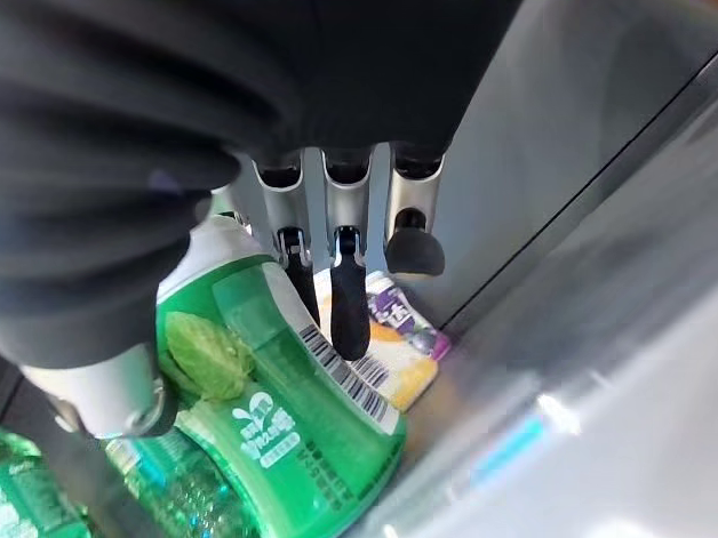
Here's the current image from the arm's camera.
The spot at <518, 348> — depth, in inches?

approx. 5 in

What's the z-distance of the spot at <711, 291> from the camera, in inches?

approx. 3 in

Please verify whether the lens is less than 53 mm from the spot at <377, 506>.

no

